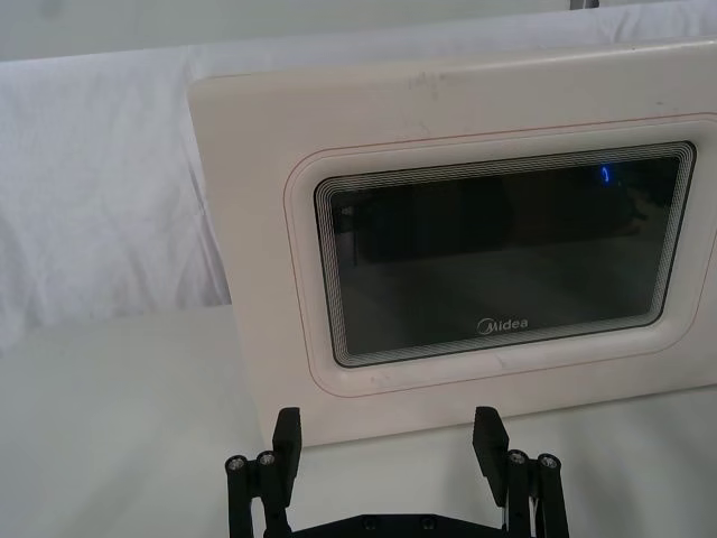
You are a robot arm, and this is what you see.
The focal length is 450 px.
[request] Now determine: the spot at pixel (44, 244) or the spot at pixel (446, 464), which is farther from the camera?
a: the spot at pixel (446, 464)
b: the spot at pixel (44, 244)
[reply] b: the spot at pixel (44, 244)
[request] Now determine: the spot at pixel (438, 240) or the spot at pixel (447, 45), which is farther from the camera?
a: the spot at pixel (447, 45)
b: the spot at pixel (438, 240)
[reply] a: the spot at pixel (447, 45)
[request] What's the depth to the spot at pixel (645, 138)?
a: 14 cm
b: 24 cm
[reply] b: 24 cm
